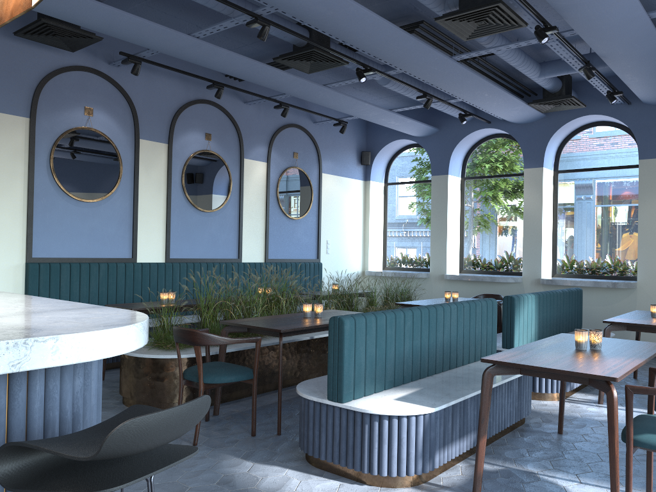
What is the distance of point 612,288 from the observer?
26.2 feet

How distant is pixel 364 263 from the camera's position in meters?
10.7

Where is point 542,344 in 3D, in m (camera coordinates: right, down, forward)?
(1.39, 0.64, 3.67)

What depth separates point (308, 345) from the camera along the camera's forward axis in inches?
226

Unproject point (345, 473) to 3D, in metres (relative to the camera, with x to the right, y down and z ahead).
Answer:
(0.10, 1.34, 3.35)

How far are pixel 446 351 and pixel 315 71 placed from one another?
3.88m

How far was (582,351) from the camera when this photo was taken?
3455 mm

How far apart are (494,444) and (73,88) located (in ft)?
18.5

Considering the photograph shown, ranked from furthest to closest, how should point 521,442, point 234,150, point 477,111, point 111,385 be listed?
1. point 477,111
2. point 234,150
3. point 111,385
4. point 521,442

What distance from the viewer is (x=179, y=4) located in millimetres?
5971

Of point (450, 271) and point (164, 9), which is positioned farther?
point (450, 271)

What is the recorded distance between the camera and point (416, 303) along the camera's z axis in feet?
21.6

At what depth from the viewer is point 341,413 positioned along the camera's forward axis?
131 inches

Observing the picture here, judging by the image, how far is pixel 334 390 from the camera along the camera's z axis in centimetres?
332

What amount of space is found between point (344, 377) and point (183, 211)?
4858 millimetres

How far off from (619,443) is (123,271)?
5399 mm

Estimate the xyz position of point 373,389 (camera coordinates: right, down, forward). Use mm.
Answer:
(284, 888, 3522)

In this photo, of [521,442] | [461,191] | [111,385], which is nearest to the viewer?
[521,442]

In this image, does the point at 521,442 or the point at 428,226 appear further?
the point at 428,226

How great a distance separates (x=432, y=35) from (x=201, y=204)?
12.1 feet

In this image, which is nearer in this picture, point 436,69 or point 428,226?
point 436,69

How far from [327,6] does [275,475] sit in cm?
368

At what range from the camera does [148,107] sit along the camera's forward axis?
23.3 ft
